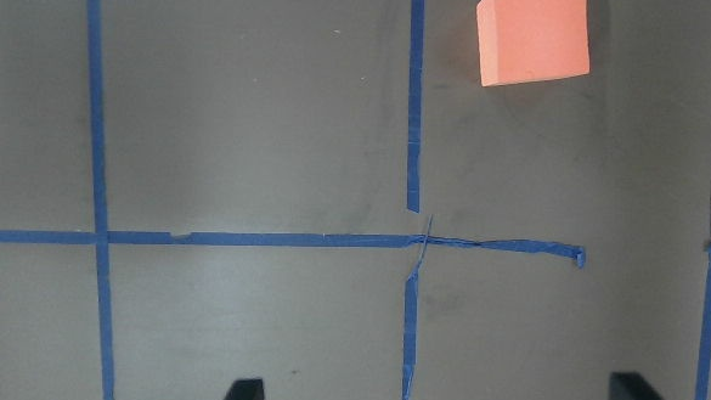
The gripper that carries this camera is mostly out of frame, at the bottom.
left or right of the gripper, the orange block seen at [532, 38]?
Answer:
right
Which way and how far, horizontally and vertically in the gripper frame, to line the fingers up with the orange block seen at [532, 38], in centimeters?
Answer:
right 7.7; up 13.2
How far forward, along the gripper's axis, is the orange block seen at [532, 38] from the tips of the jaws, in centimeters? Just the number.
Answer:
22.0
